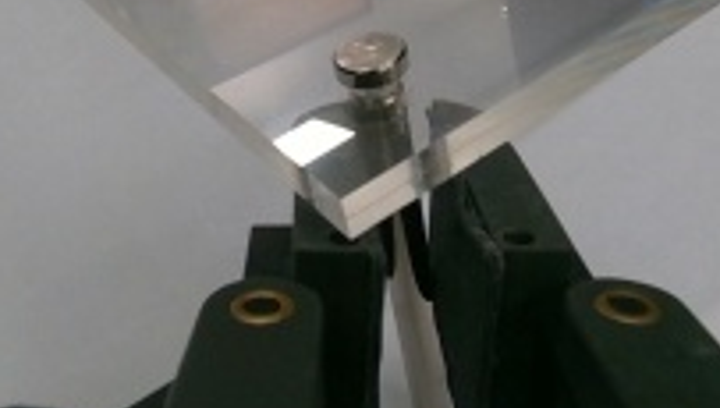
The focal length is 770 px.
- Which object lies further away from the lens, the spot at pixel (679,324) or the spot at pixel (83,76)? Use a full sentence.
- In this photo, of the spot at pixel (679,324) and the spot at pixel (83,76), the more distant one is the spot at pixel (83,76).
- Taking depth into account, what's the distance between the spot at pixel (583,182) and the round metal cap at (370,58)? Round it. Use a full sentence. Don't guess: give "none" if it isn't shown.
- Taking depth into account, the spot at pixel (583,182) and the round metal cap at (370,58) are 0.09 meters apart.
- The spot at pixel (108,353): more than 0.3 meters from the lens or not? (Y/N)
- N
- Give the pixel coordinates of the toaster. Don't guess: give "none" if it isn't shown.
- none
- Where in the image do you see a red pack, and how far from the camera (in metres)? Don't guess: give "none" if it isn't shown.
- none
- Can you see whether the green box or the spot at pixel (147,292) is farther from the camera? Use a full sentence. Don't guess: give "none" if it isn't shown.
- none
